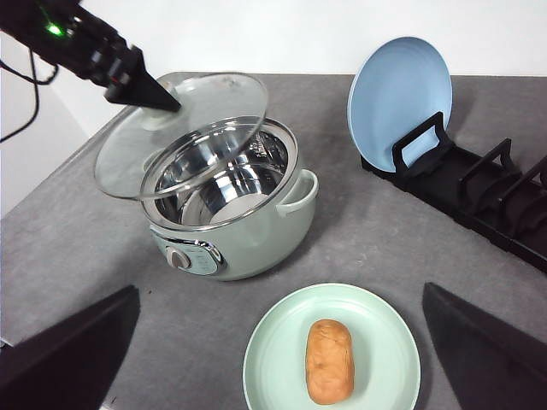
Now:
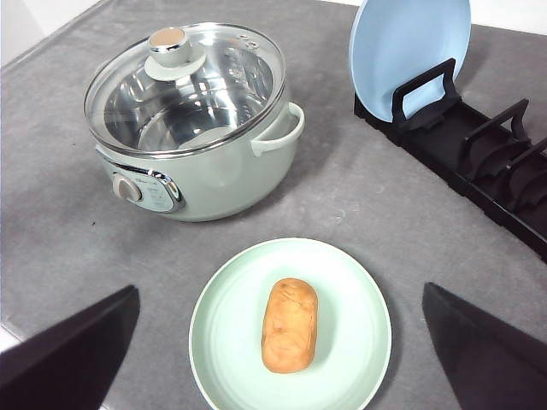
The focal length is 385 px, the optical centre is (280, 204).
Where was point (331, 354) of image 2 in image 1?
[369, 384]
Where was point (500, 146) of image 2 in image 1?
[496, 180]
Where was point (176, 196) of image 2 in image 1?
[219, 259]
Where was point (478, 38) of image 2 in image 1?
[464, 87]
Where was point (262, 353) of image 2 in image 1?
[308, 387]
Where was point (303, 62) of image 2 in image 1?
[312, 129]
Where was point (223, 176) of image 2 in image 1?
[256, 237]
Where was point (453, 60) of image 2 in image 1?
[440, 113]
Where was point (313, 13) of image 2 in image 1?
[315, 86]
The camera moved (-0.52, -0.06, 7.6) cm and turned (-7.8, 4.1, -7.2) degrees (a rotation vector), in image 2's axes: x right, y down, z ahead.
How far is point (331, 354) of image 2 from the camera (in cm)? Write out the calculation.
In image 1: (369, 384)
Lens distortion: small
Corrected for the turn = (369, 384) rotated by (7.8, -4.1, 7.2) degrees = (318, 329)
Shift in y = 329 - 354 = -25 px
Pixels from centre = 329 - 204 = 125 px
Depth = (focal length * move down - pixels from centre * move ahead) / shift = (385 * (-0.06) - 125 * 7.6) / (-25) = (-23.1 - 950) / (-25) = -973.1 / (-25) = 38.9 cm
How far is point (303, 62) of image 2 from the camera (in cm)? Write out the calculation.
In image 1: (312, 129)
Lens distortion: small
Corrected for the turn = (312, 129) rotated by (7.8, -4.1, 7.2) degrees = (298, 76)
Shift in y = 76 - 62 = 14 px
Pixels from centre = 76 - 204 = -128 px
Depth = (focal length * move down - pixels from centre * move ahead) / shift = (385 * (-0.06) - (-128) * 7.6) / 14 = (-23.1 - (-972.8)) / 14 = 949.7 / 14 = 67.8 cm
